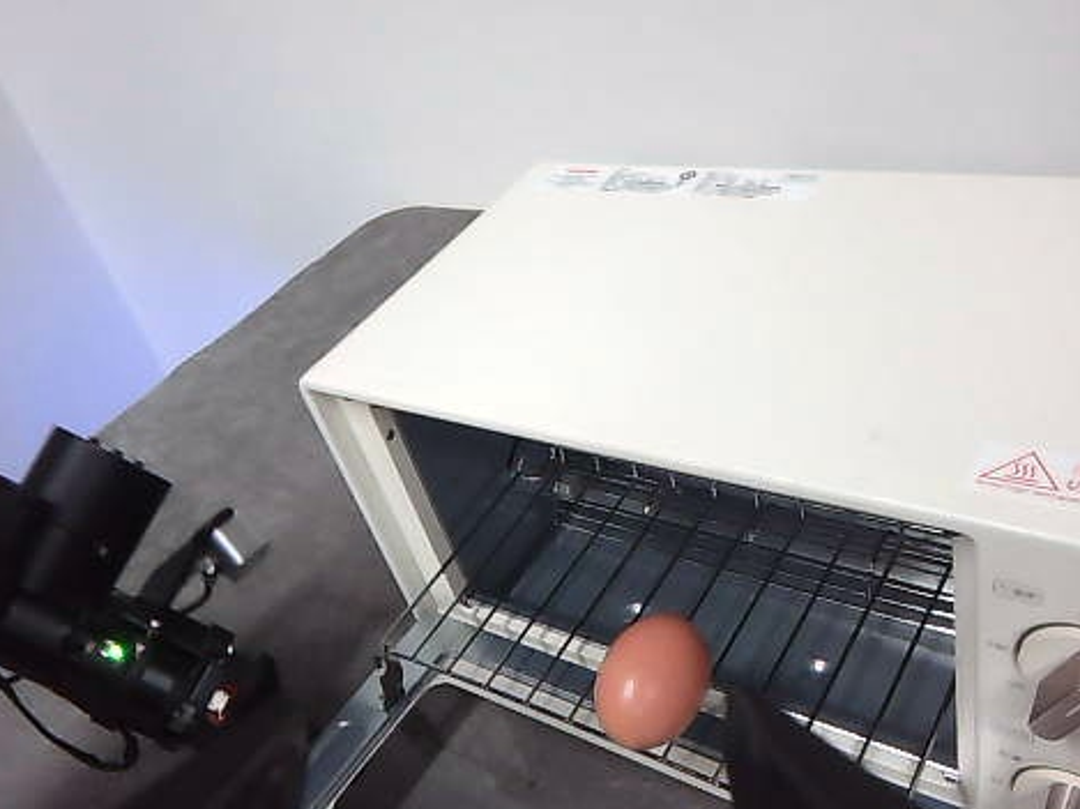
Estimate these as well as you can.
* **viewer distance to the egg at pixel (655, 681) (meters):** 0.440
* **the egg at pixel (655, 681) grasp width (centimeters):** 4.5
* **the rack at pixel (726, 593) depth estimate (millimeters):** 544
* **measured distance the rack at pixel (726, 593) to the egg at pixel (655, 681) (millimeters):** 119
